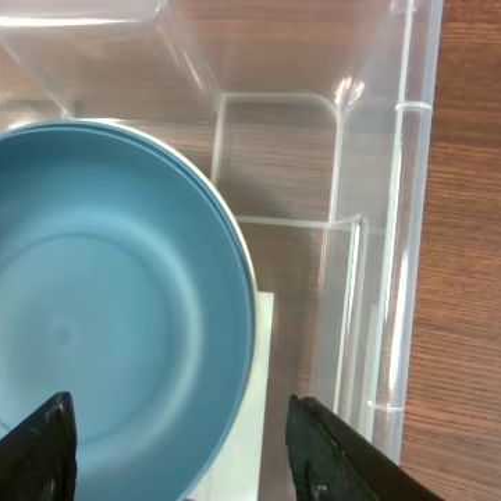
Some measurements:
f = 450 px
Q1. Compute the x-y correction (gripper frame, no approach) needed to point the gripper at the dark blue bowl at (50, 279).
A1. The gripper should go 8.5 centimeters left and 5.6 centimeters down.

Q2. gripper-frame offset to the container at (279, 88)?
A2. In the end effector's own frame, reaching the container at (279, 88) takes a move of 4.9 centimeters right, 4.7 centimeters up and 20.9 centimeters forward.

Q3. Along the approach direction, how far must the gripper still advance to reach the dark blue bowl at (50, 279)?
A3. Approx. 16.3 centimeters.

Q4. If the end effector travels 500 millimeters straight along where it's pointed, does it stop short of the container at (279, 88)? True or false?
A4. false

